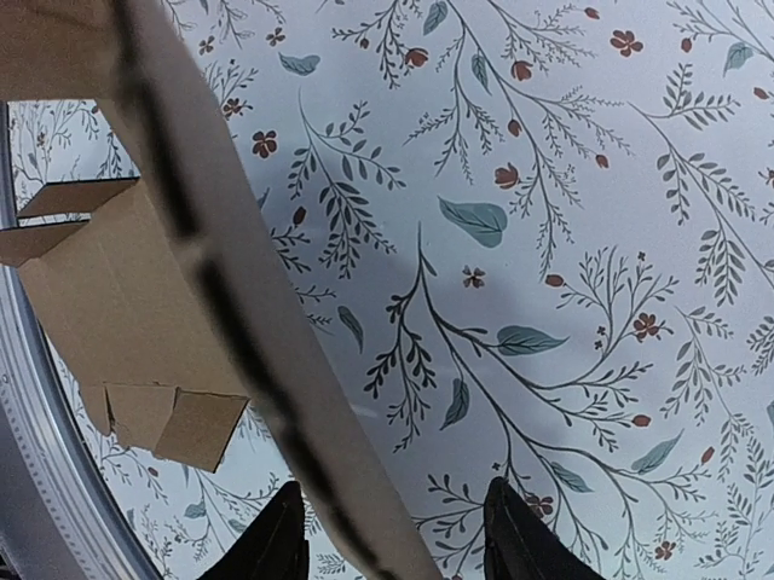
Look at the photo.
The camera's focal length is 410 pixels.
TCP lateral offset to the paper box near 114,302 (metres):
left by 0.145
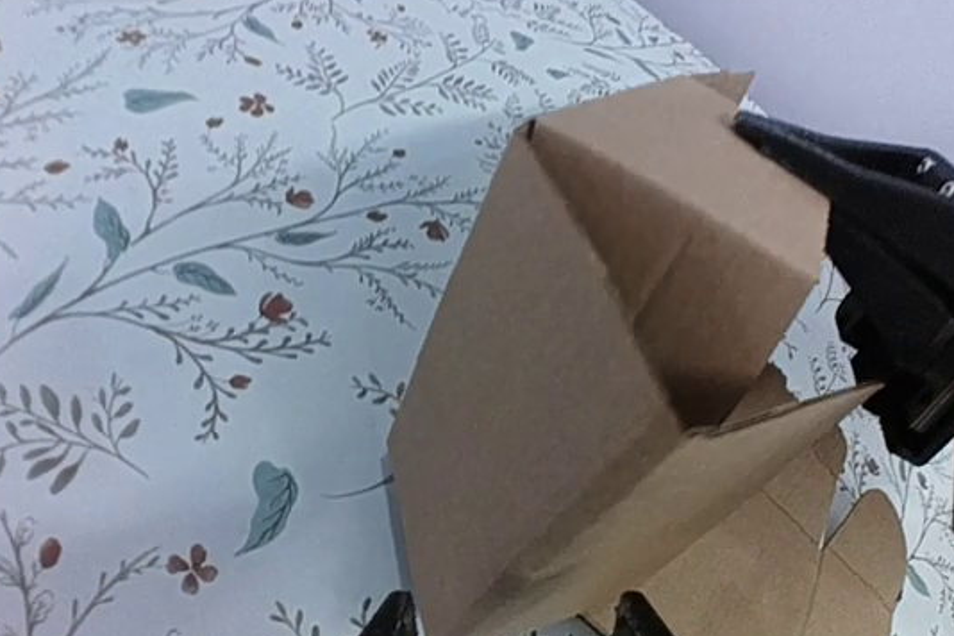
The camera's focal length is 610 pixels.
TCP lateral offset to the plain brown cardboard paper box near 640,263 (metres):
right by 0.021
